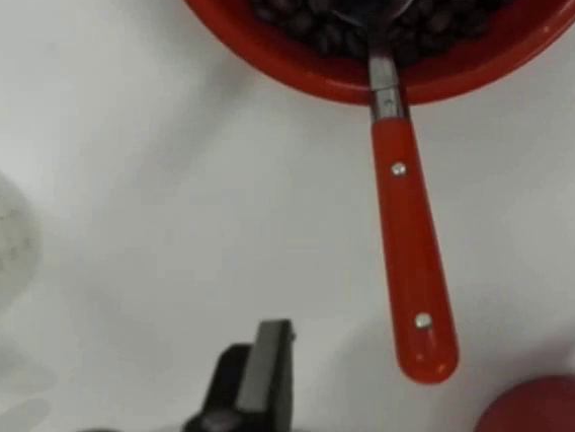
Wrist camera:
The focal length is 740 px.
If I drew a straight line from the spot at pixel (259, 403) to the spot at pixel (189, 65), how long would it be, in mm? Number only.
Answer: 220
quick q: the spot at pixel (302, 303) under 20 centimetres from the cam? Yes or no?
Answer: No
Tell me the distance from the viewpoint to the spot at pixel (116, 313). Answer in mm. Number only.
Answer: 346
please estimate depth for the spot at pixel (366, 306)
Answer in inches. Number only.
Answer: 13.0
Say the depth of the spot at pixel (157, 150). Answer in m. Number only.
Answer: 0.327
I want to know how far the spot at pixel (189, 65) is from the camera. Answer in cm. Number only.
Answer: 31.8
